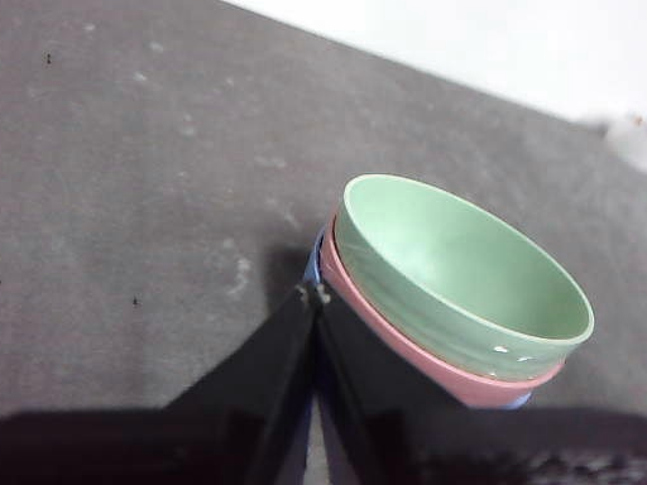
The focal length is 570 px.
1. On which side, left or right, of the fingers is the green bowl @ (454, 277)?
right
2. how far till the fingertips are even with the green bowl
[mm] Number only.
235
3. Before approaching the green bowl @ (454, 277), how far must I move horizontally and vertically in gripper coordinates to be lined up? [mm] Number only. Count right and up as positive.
(97, -129)
